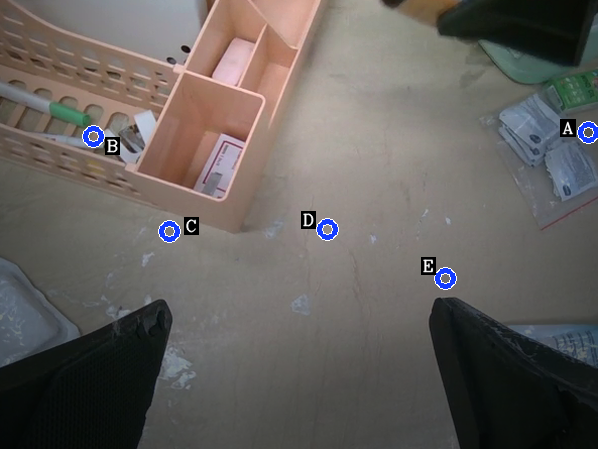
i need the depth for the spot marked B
Approximately 0.388 meters.
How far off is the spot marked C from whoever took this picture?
0.373 meters.
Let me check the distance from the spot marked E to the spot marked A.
Roughly 0.217 meters.
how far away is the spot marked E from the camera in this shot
Close to 0.369 meters.
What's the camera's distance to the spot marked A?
0.411 meters, roughly.
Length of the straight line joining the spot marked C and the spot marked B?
That's roughly 0.108 meters.
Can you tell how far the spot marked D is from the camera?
The camera is 0.377 meters from the spot marked D.
